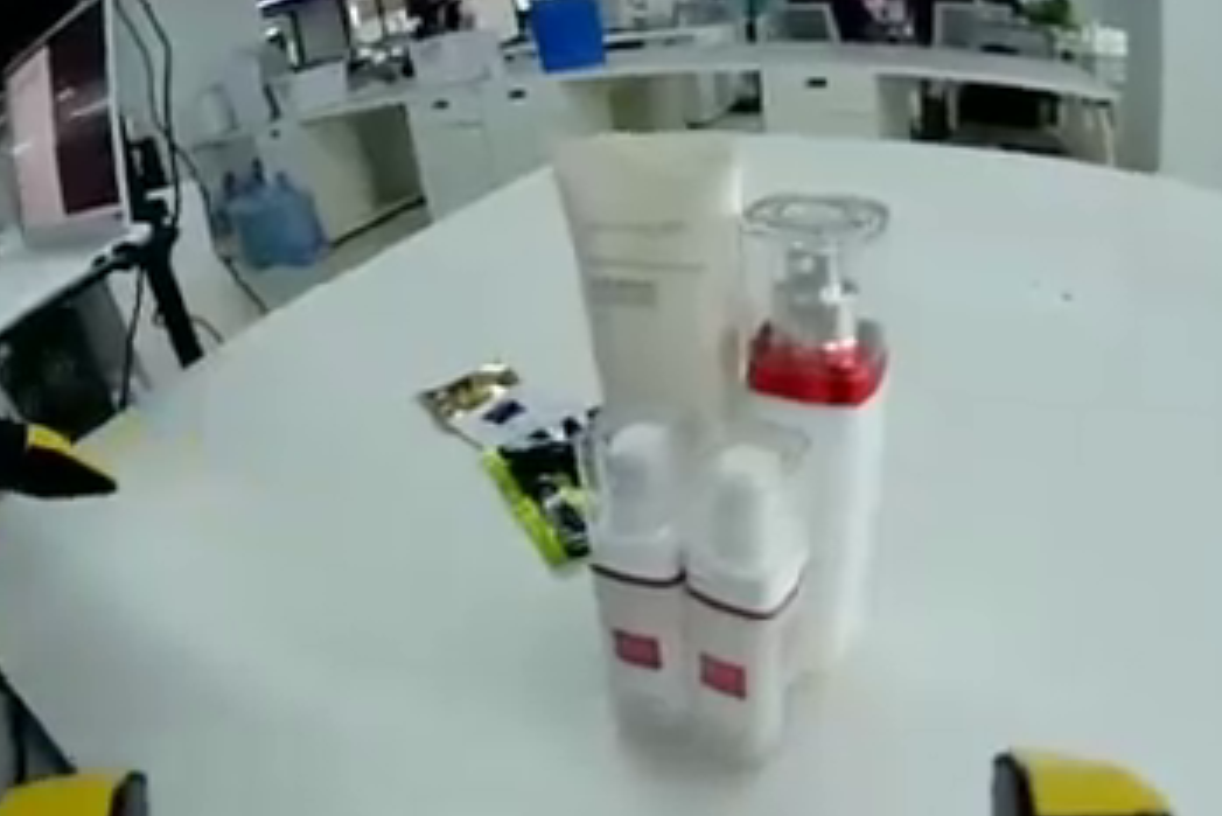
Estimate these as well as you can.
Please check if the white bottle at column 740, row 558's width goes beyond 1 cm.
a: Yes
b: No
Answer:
a
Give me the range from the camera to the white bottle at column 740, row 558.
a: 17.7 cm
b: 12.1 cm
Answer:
a
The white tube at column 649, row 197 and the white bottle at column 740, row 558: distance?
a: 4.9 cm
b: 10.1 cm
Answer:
b
